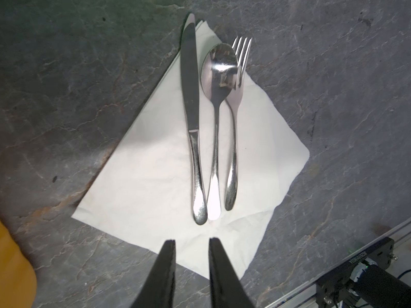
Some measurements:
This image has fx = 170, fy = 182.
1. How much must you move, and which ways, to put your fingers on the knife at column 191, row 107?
right by 0.5 centimeters, up by 4.9 centimeters, forward by 10.1 centimeters
